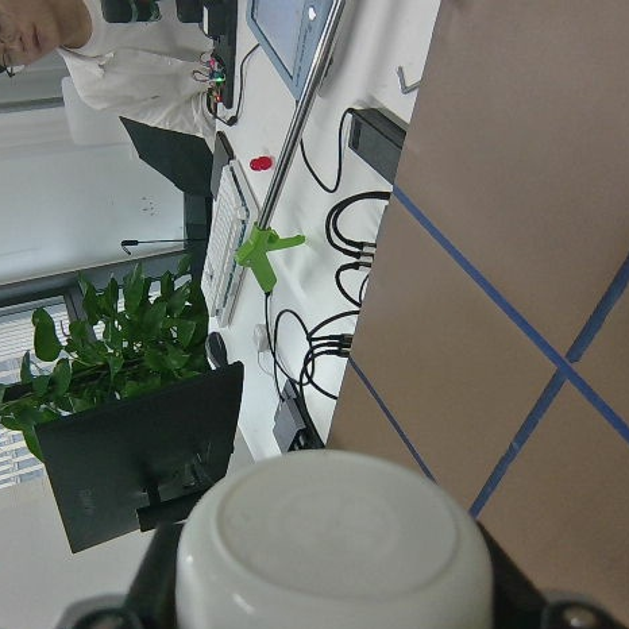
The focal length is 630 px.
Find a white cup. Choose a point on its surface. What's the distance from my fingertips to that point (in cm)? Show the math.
Where the fingertips would meet: pixel (317, 550), depth ~ 16.0 cm
White cup: pixel (315, 547), depth ~ 11.3 cm
Ahead = object depth - fingertip depth = 11.3 - 16.0 = -4.7 cm
Right of the fingertips ~ -0.4 cm
Down from the fingertips ~ -1.7 cm
Distance = sqrt(ahead**2 + right**2 + down**2) = sqrt((-4.7)**2 + (-0.4)**2 + (-1.7)**2) = 5.0 cm
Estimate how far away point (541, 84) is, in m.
0.414
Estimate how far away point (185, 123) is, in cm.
155.7
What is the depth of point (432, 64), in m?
0.504
